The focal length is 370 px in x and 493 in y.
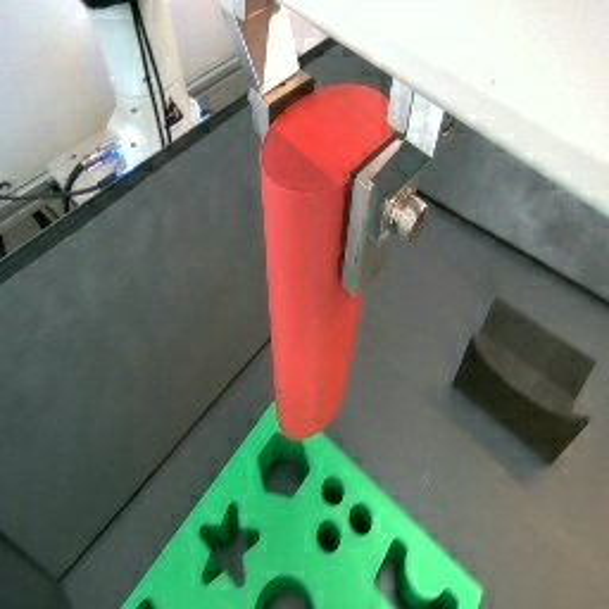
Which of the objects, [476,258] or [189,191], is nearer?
[189,191]

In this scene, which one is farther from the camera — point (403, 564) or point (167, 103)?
point (167, 103)

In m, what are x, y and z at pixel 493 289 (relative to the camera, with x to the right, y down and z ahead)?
(0.284, -0.020, 0.537)

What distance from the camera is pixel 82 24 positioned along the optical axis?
2.556ft

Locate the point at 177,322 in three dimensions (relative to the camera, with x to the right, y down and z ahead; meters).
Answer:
(-0.141, 0.013, 0.436)

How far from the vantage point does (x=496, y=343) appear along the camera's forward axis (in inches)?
18.94

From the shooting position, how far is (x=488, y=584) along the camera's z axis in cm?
35.3

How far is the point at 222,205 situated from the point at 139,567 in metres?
0.316

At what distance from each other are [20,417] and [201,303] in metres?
0.197

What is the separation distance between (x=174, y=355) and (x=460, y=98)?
15.96 inches

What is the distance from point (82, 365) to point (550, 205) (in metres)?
0.636

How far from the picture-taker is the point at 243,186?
487 millimetres

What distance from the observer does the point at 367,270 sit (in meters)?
0.136

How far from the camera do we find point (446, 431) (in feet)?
1.417

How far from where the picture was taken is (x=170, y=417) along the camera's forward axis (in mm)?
428

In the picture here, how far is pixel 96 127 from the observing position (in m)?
0.866

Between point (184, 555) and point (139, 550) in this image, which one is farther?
point (139, 550)

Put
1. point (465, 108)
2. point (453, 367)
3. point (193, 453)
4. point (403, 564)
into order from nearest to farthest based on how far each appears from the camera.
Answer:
point (465, 108) → point (403, 564) → point (193, 453) → point (453, 367)

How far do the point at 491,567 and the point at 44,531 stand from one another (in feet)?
1.438

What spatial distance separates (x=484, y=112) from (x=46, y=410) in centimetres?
42.1

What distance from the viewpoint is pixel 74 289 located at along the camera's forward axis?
38.1 centimetres

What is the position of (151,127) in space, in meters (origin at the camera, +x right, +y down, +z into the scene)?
(-0.229, -0.211, 0.580)

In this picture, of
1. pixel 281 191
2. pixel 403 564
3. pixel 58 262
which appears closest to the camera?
pixel 281 191
